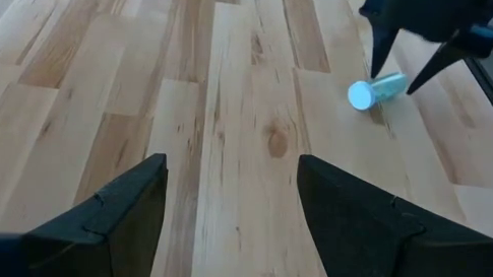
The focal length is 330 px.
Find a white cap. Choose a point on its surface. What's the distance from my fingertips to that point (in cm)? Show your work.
Where the fingertips would meet: at (239, 170), depth ≈ 11.0 cm
White cap: at (361, 94), depth ≈ 31.7 cm
Ahead = object depth − fingertip depth = 31.7 − 11.0 = 20.7 cm
Right of the fingertips ≈ 13.7 cm
Down from the fingertips ≈ -3.7 cm
Distance = √(ahead² + right² + down²) = √(20.7² + 13.7² + (-3.7)²) = 25.1 cm
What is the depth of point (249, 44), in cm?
36.7
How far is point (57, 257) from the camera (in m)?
0.040
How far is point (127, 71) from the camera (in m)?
0.317
